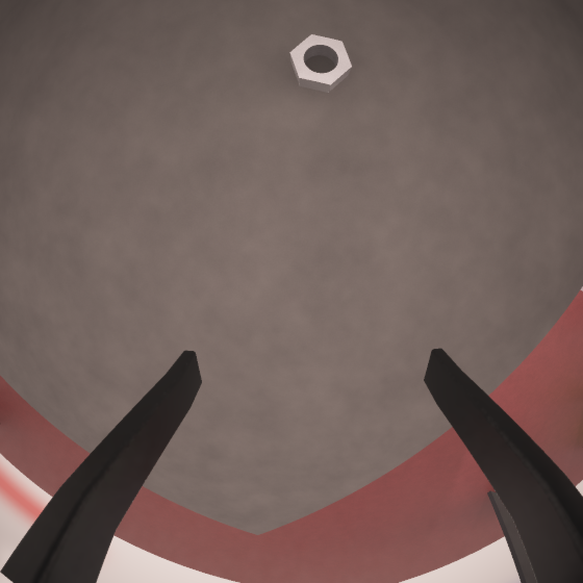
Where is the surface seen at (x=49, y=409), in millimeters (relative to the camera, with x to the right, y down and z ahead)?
(-347, 169, 288)

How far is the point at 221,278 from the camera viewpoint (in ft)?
0.661

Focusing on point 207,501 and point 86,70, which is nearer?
point 86,70

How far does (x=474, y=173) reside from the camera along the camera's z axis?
16.3 centimetres

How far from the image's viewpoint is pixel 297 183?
0.575ft

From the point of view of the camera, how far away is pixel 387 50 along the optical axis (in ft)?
0.447

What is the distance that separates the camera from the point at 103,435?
29.1cm

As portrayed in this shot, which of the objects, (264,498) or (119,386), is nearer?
(119,386)

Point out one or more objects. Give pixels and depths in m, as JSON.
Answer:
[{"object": "nut", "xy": [324, 50], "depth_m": 0.133}]

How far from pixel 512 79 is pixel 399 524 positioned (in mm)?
2450

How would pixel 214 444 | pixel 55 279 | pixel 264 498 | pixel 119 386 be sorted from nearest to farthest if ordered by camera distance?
pixel 55 279 < pixel 119 386 < pixel 214 444 < pixel 264 498

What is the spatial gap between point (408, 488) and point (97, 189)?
1.894 metres

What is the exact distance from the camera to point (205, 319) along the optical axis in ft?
0.704

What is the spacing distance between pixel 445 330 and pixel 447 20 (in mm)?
243

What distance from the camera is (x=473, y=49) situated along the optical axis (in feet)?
0.415

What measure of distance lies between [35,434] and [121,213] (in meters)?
2.585

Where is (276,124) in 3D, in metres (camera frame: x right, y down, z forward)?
(-0.009, -0.105, 0.161)

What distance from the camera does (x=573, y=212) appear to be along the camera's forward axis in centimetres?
16.3
